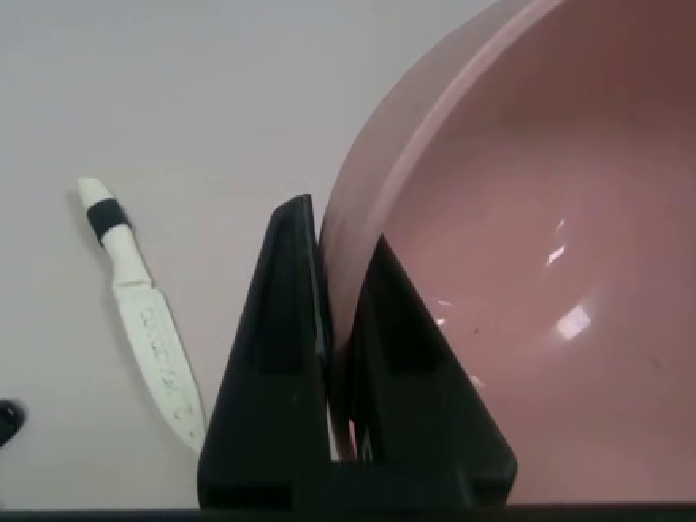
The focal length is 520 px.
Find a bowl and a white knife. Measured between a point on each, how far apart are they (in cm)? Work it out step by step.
Bowl: pixel (573, 221), depth ≈ 14.7 cm
White knife: pixel (140, 319), depth ≈ 29.2 cm
Offset in the image plane ≈ 17.2 cm
Depth offset = 29.2 − 14.7 = 14.5 cm
Distance = √(offset in the image plane² + depth offset²) = √(17.2² + 14.5²) = 22.5 cm
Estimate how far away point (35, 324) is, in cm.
29.4
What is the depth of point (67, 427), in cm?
25.8
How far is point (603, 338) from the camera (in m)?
0.150
